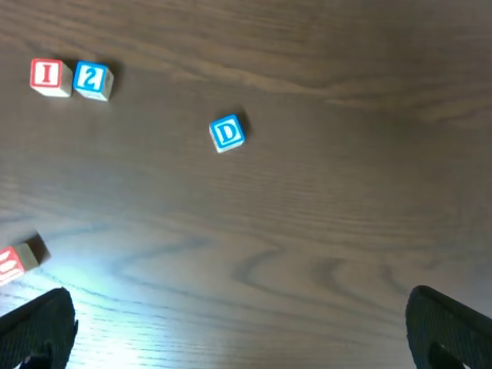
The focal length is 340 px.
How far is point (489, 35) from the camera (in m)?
0.429
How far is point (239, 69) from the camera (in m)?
0.399
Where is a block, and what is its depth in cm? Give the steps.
Pixel: (50, 72)
Opposite edges: (49, 96), (52, 59)
Apparent size = √((52 - 49)² + (96 - 59)²) = 37 px
Physical size ≈ 3.8 cm
Depth = focal length · physical size / apparent size = 340 · 3.8 / 37 = 34.9 cm
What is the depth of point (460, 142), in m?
0.419
